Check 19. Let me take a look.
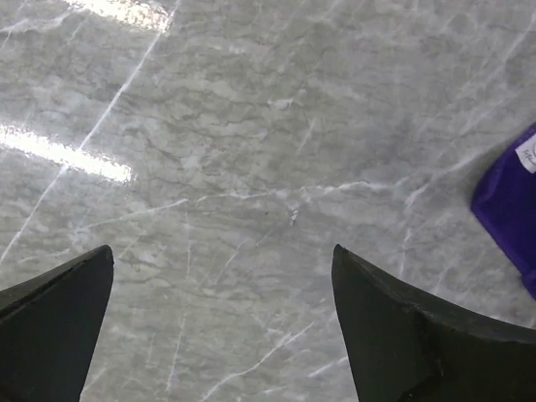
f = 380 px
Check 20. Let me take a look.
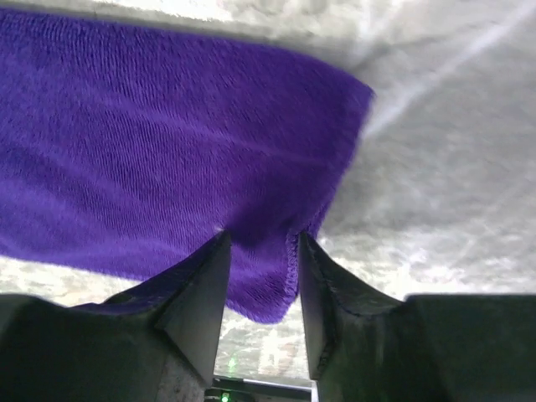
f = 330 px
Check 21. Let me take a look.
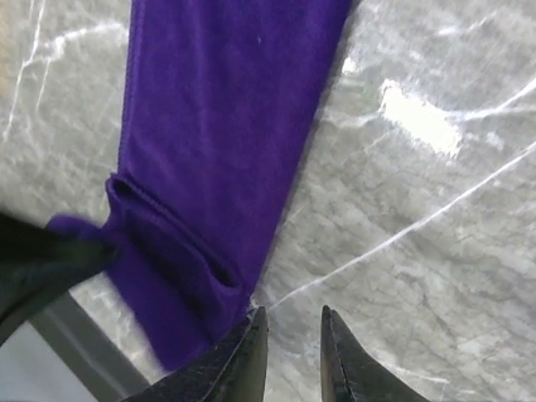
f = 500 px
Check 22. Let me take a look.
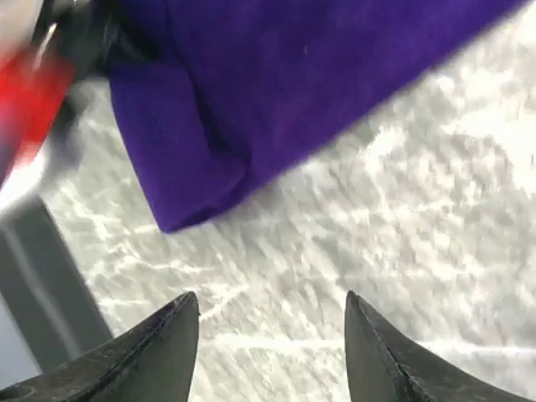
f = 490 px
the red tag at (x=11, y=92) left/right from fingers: Left by 3 in.
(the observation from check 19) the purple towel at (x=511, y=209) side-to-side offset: Right by 8 in.
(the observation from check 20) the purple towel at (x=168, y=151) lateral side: Left.
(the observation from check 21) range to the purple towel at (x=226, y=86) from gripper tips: 7 in.
